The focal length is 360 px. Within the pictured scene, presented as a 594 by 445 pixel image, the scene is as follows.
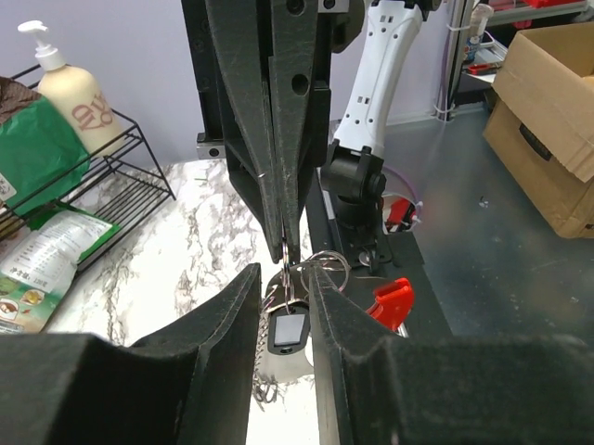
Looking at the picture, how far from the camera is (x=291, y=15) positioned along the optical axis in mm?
153

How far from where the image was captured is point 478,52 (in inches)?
38.62

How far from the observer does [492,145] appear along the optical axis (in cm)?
68.1

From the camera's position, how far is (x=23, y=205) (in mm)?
491

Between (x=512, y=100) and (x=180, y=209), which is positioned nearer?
(x=512, y=100)

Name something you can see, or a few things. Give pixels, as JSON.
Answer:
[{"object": "black-headed key", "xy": [289, 331]}, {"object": "red tag", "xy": [392, 301]}, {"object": "hanging key", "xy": [277, 278]}]

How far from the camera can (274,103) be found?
6.52 inches

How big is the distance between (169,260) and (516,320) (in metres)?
0.520

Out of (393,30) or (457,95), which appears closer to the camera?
(393,30)

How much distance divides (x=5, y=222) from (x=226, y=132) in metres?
0.484

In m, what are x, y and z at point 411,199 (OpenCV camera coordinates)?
(0.196, -0.048, 0.636)

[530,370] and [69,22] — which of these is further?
[69,22]

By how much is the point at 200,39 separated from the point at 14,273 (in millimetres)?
490

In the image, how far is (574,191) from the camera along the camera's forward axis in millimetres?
490

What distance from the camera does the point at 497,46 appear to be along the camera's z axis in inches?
39.17

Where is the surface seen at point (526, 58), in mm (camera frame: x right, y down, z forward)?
(346, -256, 547)

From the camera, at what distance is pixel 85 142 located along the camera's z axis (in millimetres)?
548

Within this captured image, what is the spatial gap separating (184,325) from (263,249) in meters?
0.513
